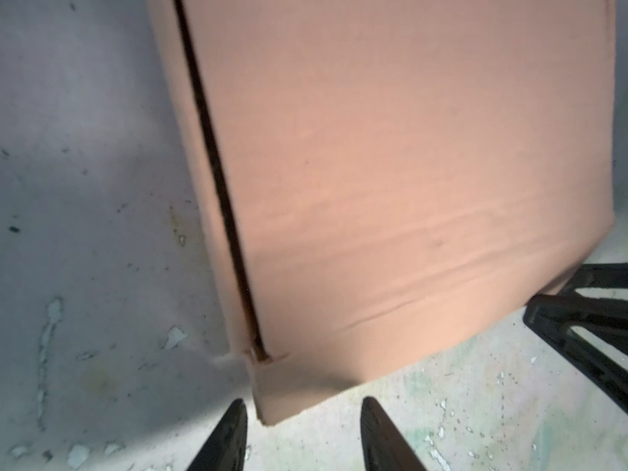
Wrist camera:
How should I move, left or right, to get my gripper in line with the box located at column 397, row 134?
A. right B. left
A
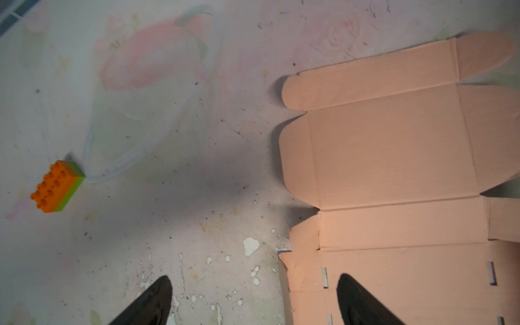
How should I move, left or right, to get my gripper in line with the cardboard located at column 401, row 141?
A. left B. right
B
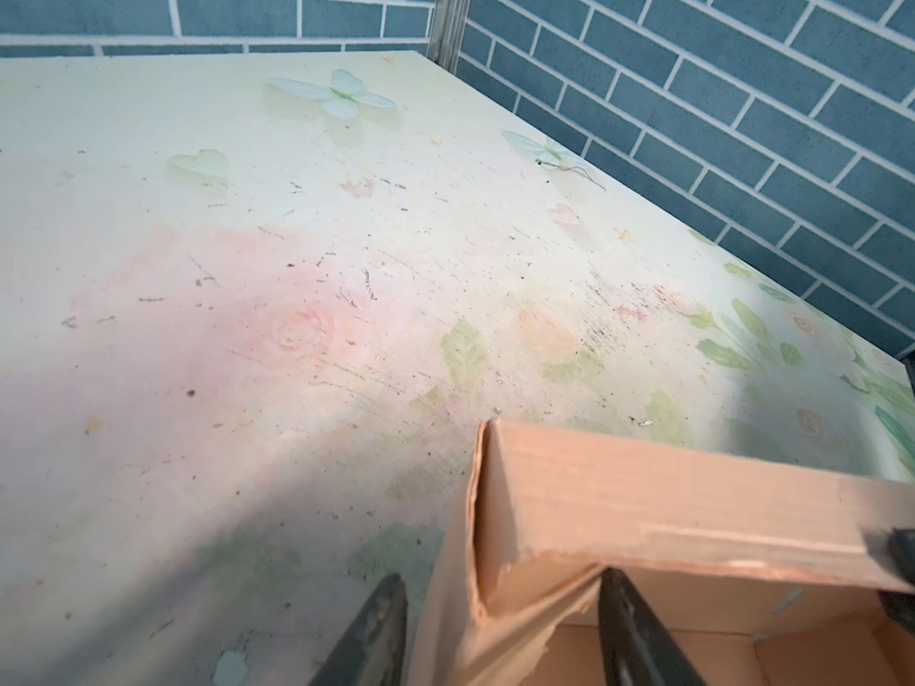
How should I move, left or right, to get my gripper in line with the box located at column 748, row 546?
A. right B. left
A
